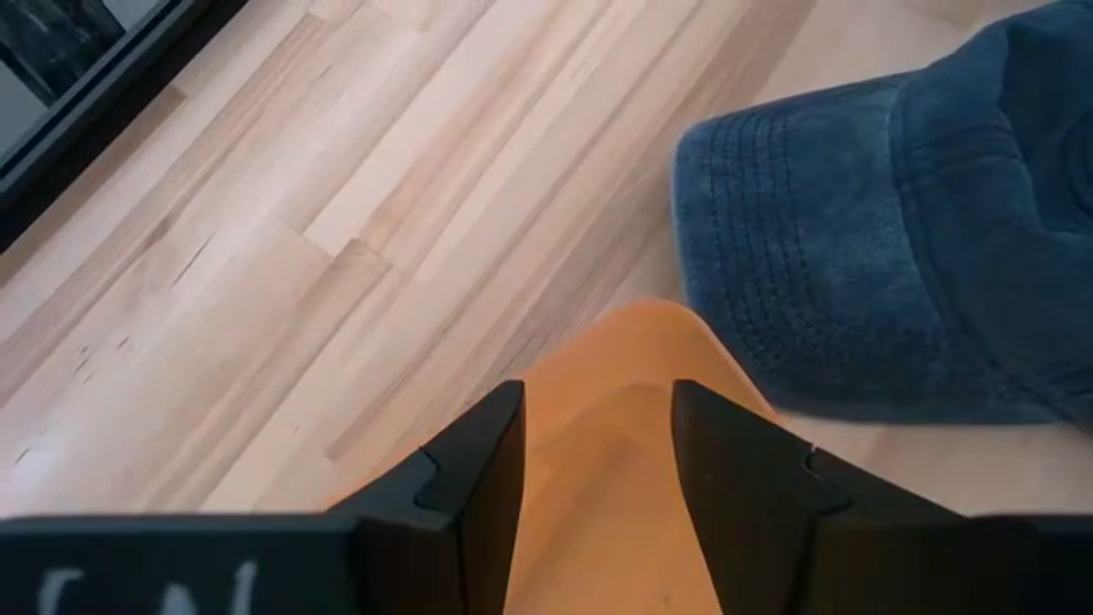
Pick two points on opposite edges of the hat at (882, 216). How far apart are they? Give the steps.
Physical size ~ 13.0 cm
Opposite edges: (882, 79), (882, 419)
Apparent size = 419 - 79 = 340 px
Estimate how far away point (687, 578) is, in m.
0.200
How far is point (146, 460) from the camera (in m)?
0.241
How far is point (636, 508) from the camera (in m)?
0.210
